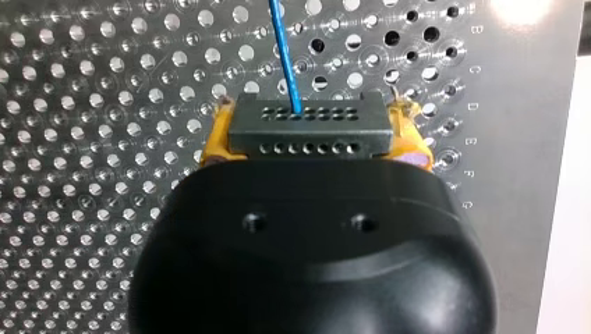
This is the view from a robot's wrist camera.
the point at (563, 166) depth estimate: 27 cm
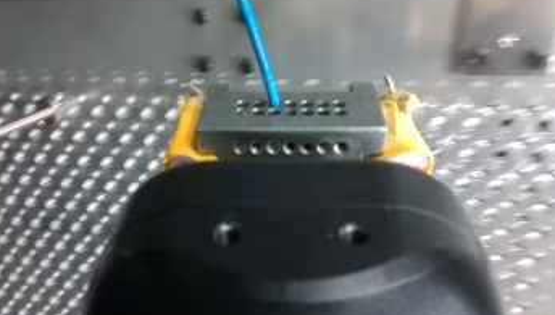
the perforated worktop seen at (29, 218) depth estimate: 42 cm
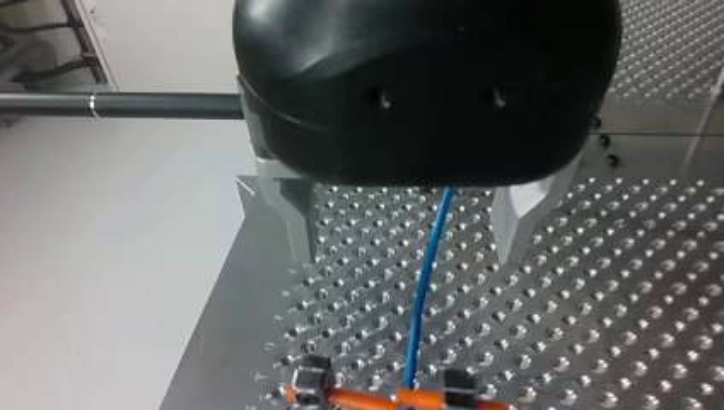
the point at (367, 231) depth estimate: 38 cm
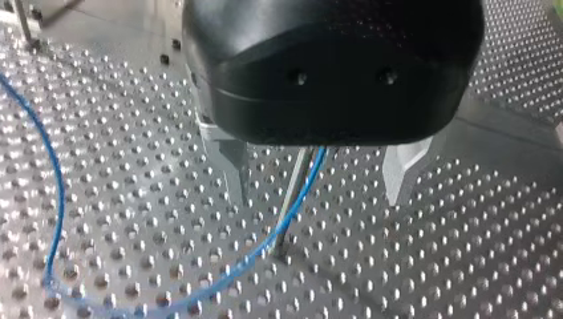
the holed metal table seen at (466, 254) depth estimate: 32 cm
